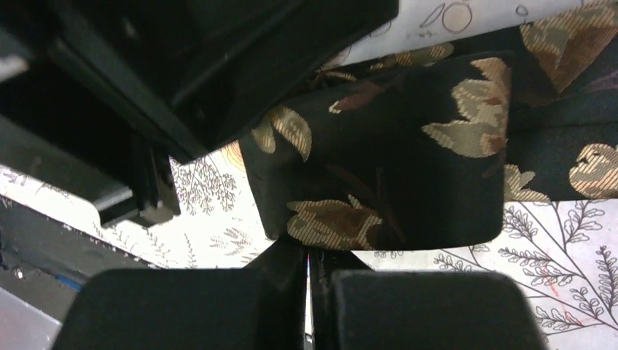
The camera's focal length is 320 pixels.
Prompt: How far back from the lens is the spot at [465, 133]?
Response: I'd estimate 0.076 m.

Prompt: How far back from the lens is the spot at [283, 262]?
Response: I'd estimate 0.084 m.

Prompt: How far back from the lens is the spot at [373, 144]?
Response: I'd estimate 0.086 m.

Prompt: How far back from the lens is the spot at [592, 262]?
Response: I'd estimate 0.113 m.

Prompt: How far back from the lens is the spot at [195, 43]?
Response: I'd estimate 0.079 m.

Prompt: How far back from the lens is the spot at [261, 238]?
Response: I'd estimate 0.170 m.

